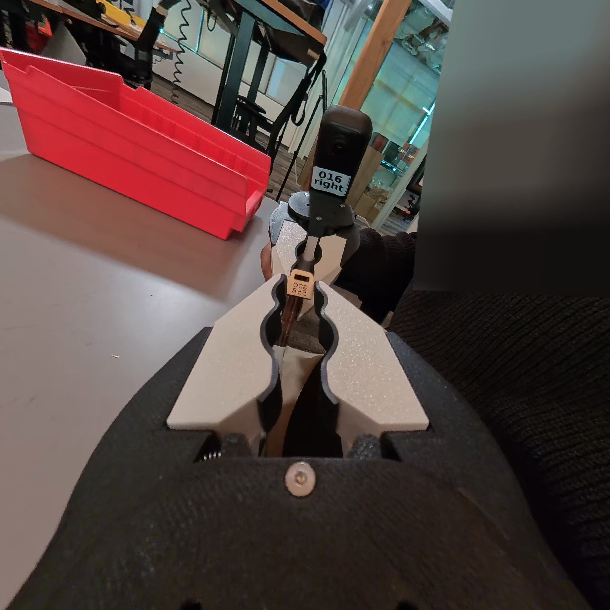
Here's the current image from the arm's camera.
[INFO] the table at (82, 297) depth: 0.22 meters
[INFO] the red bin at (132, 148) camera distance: 0.32 meters
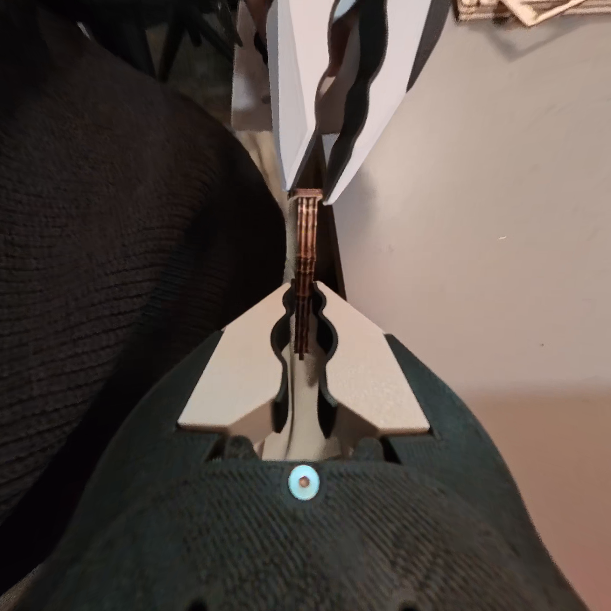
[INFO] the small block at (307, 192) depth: 0.12 meters
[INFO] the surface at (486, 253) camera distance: 0.18 meters
